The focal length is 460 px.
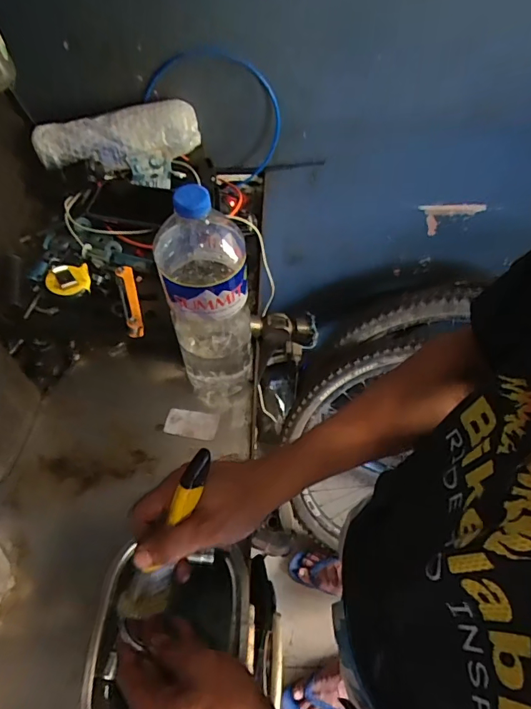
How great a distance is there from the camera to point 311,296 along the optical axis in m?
1.167

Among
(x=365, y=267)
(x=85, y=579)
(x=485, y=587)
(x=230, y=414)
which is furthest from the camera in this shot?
(x=365, y=267)

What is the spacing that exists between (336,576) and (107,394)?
0.892 meters

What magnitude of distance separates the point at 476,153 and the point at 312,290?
1.488ft

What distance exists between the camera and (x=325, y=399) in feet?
3.582

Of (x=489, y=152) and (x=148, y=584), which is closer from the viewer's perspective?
(x=148, y=584)

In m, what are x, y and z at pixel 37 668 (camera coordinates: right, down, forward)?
(-0.238, 0.328, 0.485)

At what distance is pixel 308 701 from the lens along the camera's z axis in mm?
1109

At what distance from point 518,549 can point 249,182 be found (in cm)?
76.2

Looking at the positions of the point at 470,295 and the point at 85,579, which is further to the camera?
the point at 470,295

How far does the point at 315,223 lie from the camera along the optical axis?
98.4 centimetres

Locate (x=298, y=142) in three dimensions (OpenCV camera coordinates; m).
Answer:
(0.059, -0.377, 0.823)

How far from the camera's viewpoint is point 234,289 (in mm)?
449

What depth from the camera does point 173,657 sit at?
369 millimetres

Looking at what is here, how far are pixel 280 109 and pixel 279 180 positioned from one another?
0.448ft

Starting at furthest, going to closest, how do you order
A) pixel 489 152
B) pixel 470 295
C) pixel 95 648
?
1. pixel 470 295
2. pixel 489 152
3. pixel 95 648

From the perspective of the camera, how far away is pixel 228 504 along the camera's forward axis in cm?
38.3

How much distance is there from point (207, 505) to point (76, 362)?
1.239 feet

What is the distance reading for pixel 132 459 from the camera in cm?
59.1

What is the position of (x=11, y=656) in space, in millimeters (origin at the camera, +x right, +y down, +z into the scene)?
(-266, 316, 484)

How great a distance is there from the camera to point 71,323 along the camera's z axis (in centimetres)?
65.7

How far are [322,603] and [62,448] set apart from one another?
92.9cm

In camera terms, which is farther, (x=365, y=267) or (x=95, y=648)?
(x=365, y=267)
